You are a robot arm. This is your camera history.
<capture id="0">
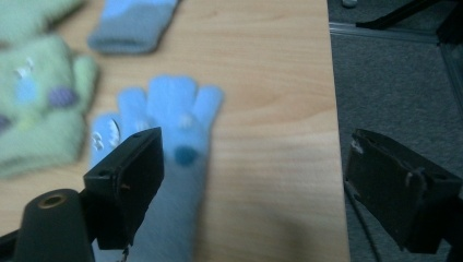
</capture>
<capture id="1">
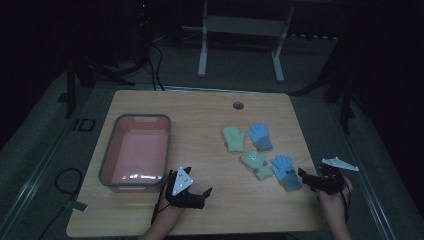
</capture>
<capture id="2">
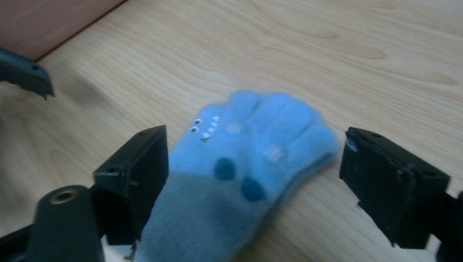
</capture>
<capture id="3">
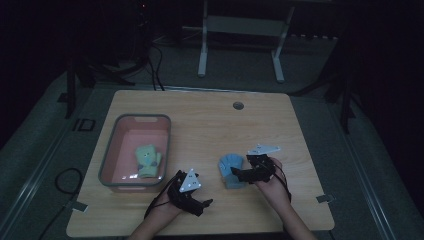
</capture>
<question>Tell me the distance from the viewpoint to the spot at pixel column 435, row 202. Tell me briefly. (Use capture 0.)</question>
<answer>Around 6.0 cm.</answer>
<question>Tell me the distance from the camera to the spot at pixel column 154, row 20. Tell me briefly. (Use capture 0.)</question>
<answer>Estimated at 20.9 cm.</answer>
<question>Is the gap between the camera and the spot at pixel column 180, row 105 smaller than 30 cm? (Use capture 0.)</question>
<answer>Yes</answer>
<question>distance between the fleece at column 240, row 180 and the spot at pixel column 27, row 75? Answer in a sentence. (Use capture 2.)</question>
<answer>I get 14.8 cm.</answer>
